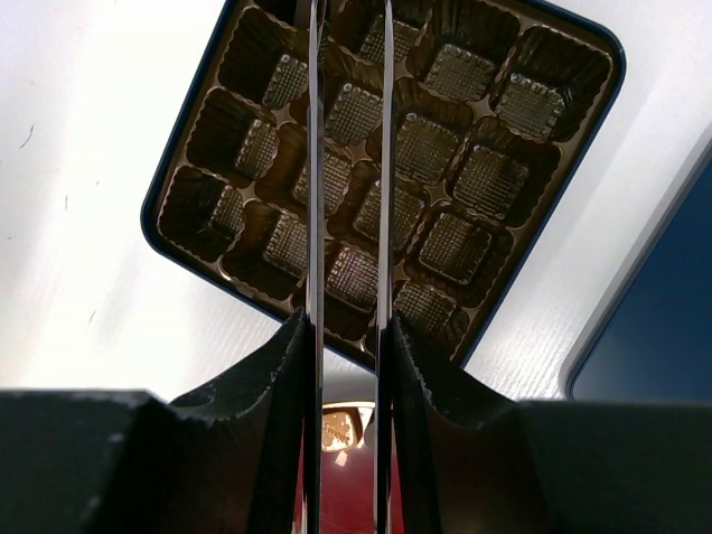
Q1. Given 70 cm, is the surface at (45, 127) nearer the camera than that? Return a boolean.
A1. true

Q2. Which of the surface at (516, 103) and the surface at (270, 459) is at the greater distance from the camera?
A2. the surface at (516, 103)

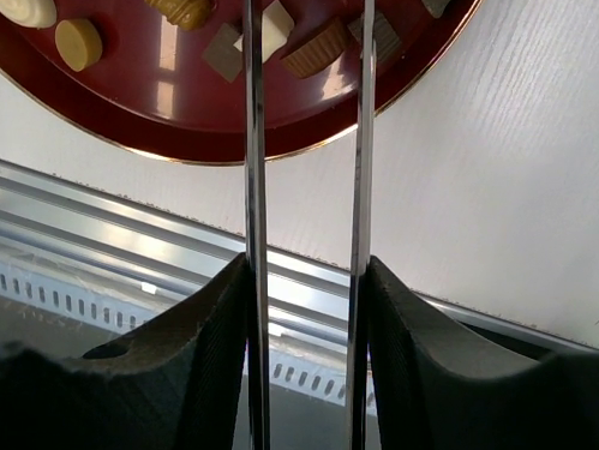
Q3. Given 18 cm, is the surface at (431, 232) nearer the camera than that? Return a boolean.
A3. false

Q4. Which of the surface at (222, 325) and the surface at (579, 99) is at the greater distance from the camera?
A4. the surface at (579, 99)

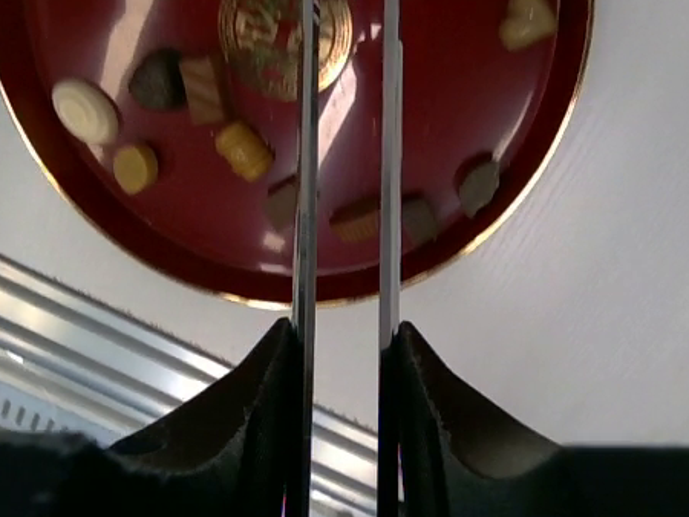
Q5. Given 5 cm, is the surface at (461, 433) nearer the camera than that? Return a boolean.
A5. false

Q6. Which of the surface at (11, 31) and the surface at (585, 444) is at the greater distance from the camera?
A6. the surface at (585, 444)

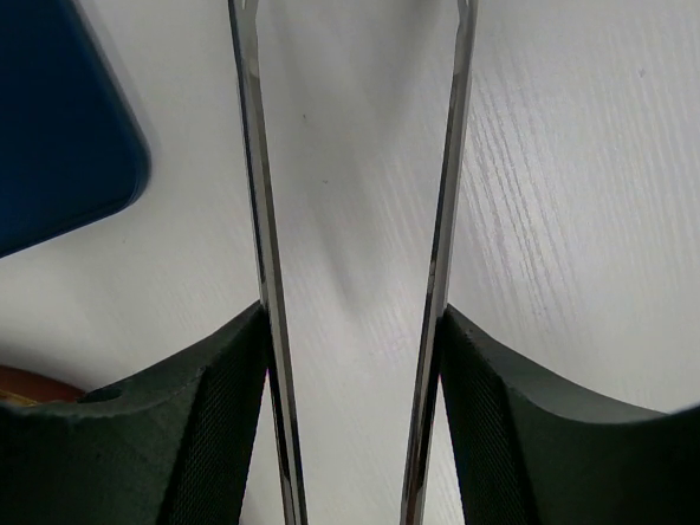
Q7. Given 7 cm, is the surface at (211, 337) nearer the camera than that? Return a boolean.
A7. false

